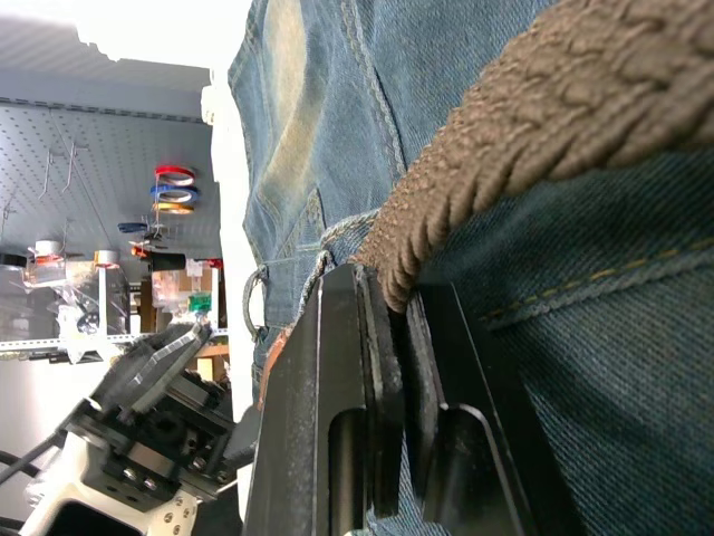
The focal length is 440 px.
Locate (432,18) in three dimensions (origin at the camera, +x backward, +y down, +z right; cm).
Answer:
(-11.2, -6.2, 1.9)

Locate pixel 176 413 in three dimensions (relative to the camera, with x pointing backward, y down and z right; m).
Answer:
(-0.212, 0.074, -0.087)

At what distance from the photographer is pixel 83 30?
480 mm

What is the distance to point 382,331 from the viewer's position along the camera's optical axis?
69mm

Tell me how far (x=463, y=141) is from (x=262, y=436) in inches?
2.07

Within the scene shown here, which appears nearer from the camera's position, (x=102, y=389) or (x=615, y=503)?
(x=615, y=503)

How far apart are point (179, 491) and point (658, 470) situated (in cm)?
20.7

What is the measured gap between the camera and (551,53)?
0.061 m

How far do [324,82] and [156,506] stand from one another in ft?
0.688

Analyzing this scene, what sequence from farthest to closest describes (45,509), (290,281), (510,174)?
1. (290,281)
2. (45,509)
3. (510,174)

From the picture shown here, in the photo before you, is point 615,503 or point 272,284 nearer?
point 615,503

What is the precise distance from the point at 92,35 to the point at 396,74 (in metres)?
0.508

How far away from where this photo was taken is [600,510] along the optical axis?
3.01 inches

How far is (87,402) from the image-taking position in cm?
18.5

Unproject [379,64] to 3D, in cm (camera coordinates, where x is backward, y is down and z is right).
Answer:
(-13.7, -6.1, 0.7)

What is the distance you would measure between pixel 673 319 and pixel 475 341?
0.101ft

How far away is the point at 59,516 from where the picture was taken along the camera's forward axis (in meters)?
0.180

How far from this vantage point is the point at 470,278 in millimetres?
99

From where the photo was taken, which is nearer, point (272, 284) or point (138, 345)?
point (138, 345)

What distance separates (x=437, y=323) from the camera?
2.72 inches

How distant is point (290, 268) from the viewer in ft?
0.855

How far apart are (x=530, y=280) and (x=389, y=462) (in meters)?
0.045

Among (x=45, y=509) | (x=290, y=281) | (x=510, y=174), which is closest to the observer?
(x=510, y=174)
